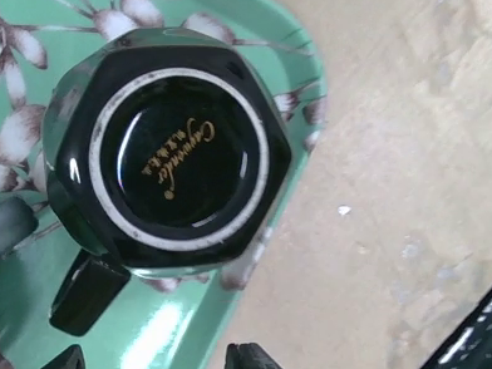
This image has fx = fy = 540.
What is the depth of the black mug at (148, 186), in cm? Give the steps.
Real span: about 6.3 cm
Edge pixels: (86, 59), (192, 273)
Span in the image = sqrt((192 - 86)^2 + (273 - 59)^2) = 239 px
Depth = focal length * real span / span in the image = 540 * 6.3 / 239 = 14.2 cm
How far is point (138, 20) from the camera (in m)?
0.234
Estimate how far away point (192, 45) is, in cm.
13.6
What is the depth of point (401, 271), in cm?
28.6
